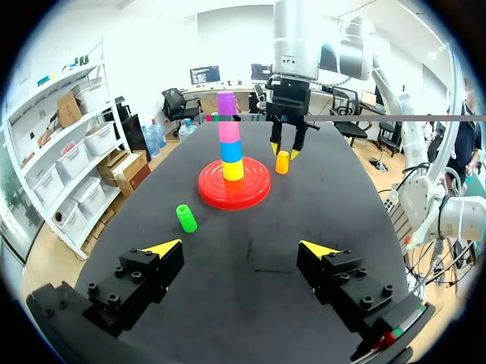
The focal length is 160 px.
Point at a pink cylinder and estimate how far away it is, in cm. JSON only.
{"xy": [228, 128], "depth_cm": 28.0}
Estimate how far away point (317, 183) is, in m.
0.39
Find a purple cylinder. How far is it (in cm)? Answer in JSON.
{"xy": [226, 100], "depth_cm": 24.1}
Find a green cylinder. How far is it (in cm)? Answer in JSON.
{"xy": [187, 221], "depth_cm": 26.7}
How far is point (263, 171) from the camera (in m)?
0.40
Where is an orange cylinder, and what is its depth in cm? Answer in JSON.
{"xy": [282, 157], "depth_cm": 40.1}
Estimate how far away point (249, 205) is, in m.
0.34
